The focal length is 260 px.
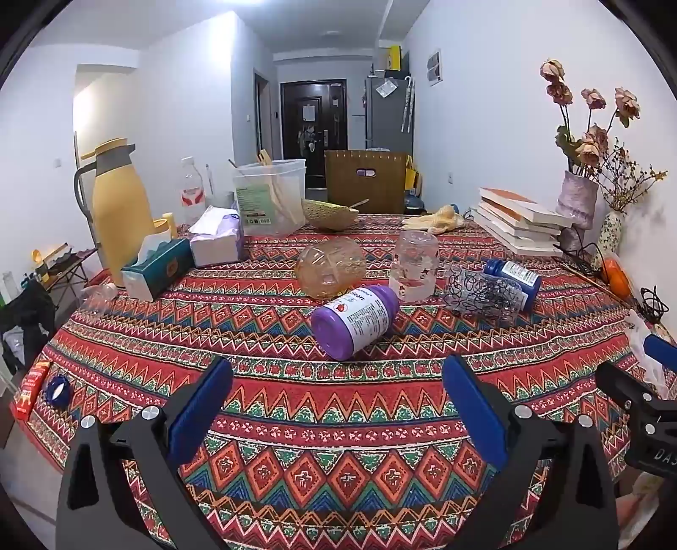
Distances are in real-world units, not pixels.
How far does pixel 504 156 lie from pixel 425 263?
1219mm

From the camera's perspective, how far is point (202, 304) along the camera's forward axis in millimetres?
379

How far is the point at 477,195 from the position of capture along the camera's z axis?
4.629 ft

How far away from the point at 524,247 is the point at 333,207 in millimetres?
480

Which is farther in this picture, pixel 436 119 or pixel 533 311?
pixel 436 119

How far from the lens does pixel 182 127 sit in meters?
2.07

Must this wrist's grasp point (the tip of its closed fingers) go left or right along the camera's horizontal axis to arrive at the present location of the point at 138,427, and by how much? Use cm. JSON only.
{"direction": "left", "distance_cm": 5.9}

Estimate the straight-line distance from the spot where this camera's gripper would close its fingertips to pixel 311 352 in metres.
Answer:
0.17

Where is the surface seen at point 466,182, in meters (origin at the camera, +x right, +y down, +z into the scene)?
(0.898, -0.699, 1.527)

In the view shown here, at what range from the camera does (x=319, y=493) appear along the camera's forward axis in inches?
6.21

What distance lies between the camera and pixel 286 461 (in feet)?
0.60

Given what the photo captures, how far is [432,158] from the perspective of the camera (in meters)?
2.12

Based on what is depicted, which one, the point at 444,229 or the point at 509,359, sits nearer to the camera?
the point at 509,359

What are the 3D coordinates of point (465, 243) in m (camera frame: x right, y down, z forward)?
(0.311, -0.099, 0.567)

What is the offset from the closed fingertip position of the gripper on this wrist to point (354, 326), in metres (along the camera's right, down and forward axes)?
(0.019, 0.007, 0.128)

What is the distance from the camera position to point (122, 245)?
391mm

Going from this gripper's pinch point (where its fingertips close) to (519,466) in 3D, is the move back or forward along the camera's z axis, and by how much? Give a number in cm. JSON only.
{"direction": "back", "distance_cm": 8.8}

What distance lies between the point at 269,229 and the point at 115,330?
1.331ft

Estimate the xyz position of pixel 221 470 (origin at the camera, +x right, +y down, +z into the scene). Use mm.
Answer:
(-99, 161, 167)

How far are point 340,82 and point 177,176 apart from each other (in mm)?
3239

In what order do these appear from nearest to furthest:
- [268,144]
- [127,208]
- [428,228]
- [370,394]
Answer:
1. [370,394]
2. [127,208]
3. [428,228]
4. [268,144]

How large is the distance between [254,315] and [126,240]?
335 mm

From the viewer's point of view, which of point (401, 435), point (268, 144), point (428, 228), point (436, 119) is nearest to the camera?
point (401, 435)

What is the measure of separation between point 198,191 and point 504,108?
1.44 meters

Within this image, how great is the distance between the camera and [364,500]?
15.1 cm

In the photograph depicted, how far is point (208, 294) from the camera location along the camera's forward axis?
1.323 feet

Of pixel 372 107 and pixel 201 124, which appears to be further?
pixel 372 107
